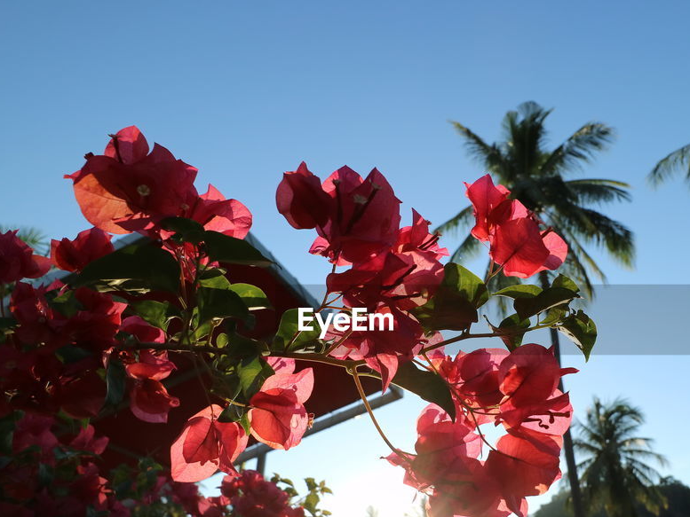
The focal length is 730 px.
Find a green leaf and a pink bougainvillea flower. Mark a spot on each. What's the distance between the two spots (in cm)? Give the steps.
Green leaf: pixel (133, 270), depth ≈ 33.1 cm
Pink bougainvillea flower: pixel (133, 185), depth ≈ 35.1 cm
Offset across the image ≈ 4.3 cm
Depth offset = 35.1 − 33.1 = 2.0 cm
Distance = √(offset across the image² + depth offset²) = √(4.3² + 2.0²) = 4.7 cm
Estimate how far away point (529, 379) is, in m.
0.362
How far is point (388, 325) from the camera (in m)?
0.334
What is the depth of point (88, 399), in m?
0.350
